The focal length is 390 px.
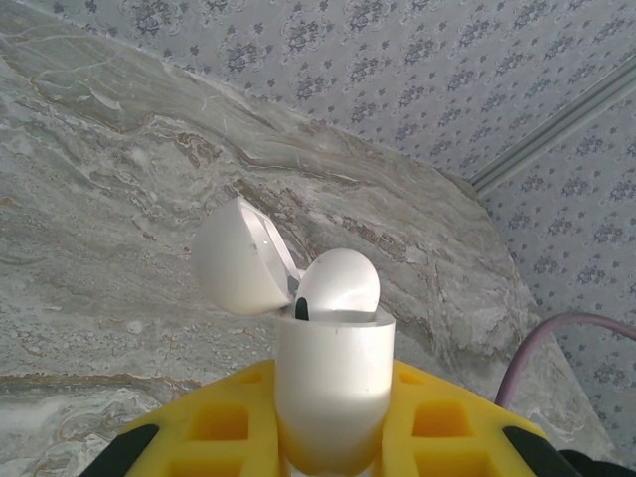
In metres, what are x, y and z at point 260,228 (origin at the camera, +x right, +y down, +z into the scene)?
(-0.011, -0.002, 0.080)

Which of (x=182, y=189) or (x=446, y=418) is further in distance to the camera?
(x=182, y=189)

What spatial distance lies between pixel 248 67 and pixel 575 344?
2.601 ft

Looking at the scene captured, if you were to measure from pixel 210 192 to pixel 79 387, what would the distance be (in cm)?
21.5

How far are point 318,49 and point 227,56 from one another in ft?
0.408

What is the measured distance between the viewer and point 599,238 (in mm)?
767

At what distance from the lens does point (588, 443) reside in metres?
0.603

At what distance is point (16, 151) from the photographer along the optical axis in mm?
301

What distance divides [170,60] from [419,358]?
47.6cm

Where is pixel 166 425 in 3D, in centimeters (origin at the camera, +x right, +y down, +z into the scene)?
(-2.4, 3.1, 6.3)

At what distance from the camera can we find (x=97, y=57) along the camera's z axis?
0.406 m

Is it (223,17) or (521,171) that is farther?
(521,171)

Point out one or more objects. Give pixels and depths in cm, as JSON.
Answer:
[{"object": "white charging case", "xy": [334, 373], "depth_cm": 6.2}, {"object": "seated earbud", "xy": [343, 284], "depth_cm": 7.1}]

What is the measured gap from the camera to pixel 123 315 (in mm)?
286

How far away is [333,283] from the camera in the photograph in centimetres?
7.1

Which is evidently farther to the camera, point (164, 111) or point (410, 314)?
point (410, 314)

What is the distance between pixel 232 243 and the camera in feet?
0.247

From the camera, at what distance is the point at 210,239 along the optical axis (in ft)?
0.255
